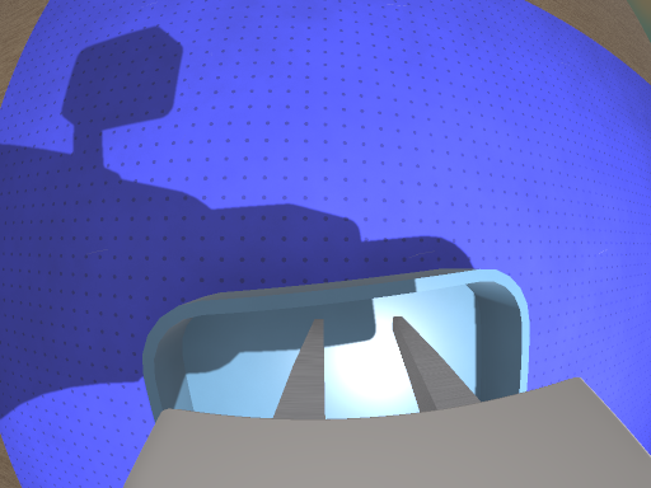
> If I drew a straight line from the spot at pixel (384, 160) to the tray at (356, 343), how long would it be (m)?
about 0.116 m
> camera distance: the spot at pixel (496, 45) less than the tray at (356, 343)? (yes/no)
no
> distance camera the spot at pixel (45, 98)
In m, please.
about 0.162 m
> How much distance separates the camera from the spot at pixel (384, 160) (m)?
about 0.192 m
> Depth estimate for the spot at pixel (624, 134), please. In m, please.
about 0.242 m
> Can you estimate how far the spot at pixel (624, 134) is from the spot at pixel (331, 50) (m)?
about 0.381 m
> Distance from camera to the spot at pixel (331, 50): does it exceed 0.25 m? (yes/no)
no
